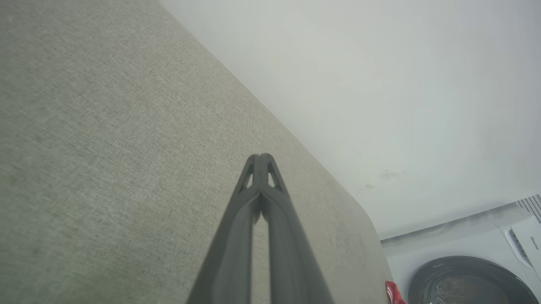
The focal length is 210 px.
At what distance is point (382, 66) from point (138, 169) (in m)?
0.642

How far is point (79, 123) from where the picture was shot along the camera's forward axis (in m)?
0.155

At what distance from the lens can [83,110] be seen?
0.162 meters

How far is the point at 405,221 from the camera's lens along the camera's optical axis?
40.68 inches

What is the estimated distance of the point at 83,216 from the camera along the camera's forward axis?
0.435 ft

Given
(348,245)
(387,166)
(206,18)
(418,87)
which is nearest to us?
(348,245)

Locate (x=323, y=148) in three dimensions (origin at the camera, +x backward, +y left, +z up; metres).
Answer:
(-0.775, -0.201, -0.020)

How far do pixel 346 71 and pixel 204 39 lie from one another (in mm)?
409

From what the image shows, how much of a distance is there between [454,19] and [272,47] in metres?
0.473

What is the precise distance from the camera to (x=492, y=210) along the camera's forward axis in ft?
3.037

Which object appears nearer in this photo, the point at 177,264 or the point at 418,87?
the point at 177,264

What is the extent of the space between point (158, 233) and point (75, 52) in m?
0.178

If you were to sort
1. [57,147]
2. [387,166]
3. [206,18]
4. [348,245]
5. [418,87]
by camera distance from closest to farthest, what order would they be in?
[57,147], [348,245], [206,18], [418,87], [387,166]

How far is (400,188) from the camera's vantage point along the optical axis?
88.6 centimetres

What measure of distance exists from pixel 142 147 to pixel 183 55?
193 mm

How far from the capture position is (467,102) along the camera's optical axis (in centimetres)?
63.5

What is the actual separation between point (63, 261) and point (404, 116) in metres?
0.813

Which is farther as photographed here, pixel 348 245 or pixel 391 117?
pixel 391 117

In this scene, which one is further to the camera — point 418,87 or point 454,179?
point 454,179

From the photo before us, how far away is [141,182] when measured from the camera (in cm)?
17.2

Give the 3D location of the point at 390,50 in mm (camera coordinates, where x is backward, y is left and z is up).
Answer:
(-557, -330, 253)

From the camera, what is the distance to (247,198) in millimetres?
77

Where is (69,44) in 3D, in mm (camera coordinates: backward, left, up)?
(-180, 183, 91)
